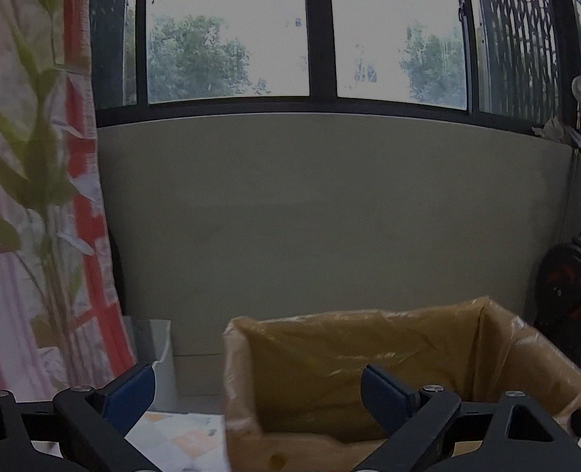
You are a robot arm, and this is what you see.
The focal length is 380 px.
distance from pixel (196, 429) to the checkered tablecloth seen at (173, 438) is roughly 0.039m
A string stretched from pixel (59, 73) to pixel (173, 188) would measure 0.857m.
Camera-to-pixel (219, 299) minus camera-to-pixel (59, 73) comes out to 0.976m.
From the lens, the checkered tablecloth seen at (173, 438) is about 0.471m away.
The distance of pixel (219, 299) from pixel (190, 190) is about 0.454m.
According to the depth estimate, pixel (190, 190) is 1.379m from the camera.
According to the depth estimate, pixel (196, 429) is 0.497m from the camera.
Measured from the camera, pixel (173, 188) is 1.366m away.
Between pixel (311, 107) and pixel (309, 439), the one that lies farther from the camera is pixel (311, 107).
